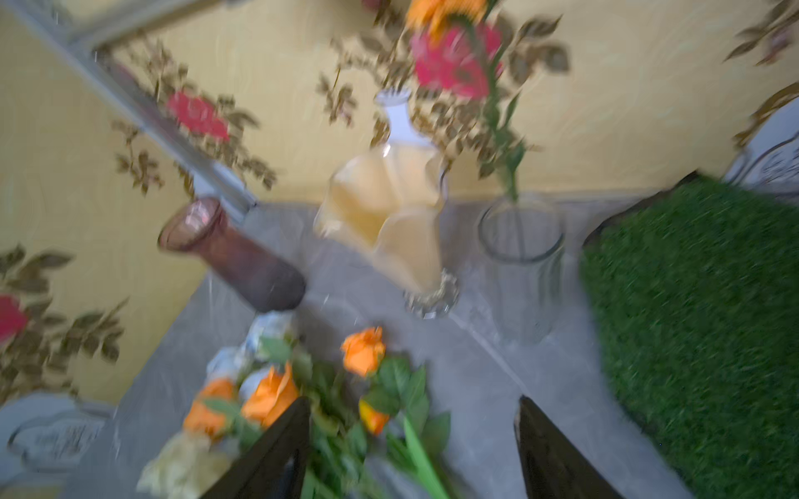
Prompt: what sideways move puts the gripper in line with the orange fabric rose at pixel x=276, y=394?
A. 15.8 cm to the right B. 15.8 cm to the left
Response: B.

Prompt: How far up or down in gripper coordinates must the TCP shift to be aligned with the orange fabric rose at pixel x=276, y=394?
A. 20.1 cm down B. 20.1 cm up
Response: A.

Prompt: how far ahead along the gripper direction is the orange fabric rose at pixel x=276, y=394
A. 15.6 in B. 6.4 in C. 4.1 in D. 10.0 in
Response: B.

